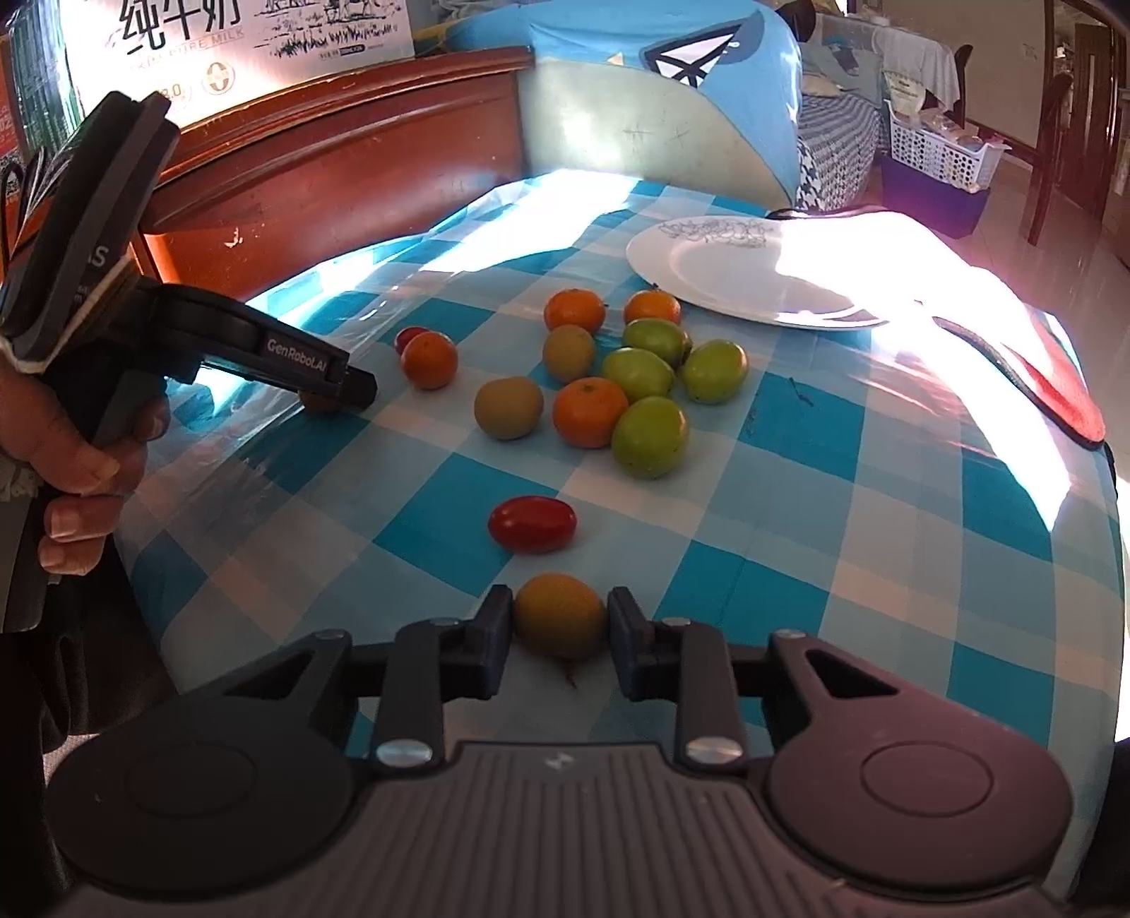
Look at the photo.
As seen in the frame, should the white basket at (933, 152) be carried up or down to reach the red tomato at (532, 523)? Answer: down
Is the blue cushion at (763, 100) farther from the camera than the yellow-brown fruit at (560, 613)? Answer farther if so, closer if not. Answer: farther
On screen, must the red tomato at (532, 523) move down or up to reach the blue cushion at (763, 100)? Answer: up
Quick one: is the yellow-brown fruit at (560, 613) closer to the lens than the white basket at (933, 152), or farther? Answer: closer
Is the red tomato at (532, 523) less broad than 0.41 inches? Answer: No
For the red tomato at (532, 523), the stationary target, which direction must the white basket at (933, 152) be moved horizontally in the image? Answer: left
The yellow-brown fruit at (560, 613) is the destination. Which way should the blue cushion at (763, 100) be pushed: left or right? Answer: left
